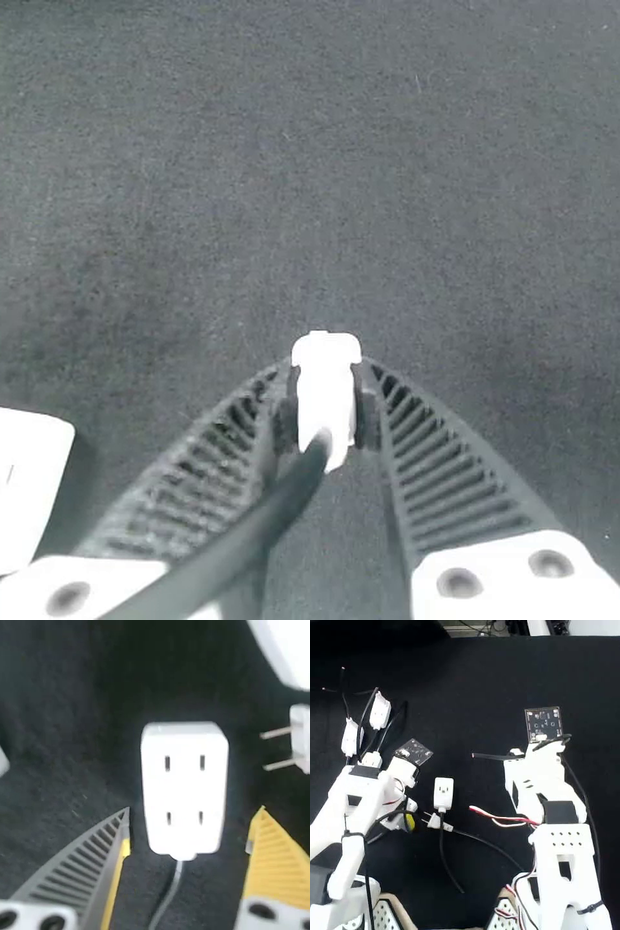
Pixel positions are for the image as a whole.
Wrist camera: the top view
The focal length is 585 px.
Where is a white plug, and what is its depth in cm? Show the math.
Position in the image: (326, 351)
Opposite edges: (299, 402), (354, 402)
Size in the image = 354 − 299 = 55 px
Physical size ≈ 1.1 cm
Distance = focal length × physical size ÷ size in the image = 585 × 1.1 ÷ 55 = 11.7 cm
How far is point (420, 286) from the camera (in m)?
0.23
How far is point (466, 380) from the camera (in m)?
0.21
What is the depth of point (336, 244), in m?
0.23
